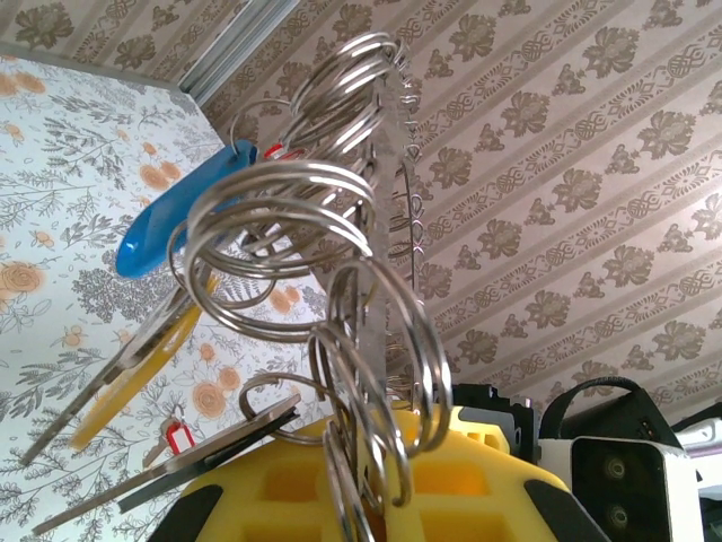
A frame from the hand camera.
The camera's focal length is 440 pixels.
Q1. Estimate the distance between the camera and the spot at [178, 166]. Reply in plain English.
A1. I'd say 63.4 centimetres.

Q2. Depth reading at the spot at [59, 466]? Reply in plain English.
A2. I'd say 32.1 centimetres.

Q3. How far away from the viewer does the spot at [656, 471] sit? Reply in plain English.
A3. The camera is 17.2 centimetres from the spot at [656, 471].

Q4. The spot at [60, 175] or the spot at [538, 293]: which one is farther away from the camera? Reply in plain English.
A4. The spot at [538, 293], I'd say.

Q5. Does the camera see the spot at [657, 140] from a shorter distance than the spot at [261, 129]? Write 1 for yes and 0 for no.
A5. 1

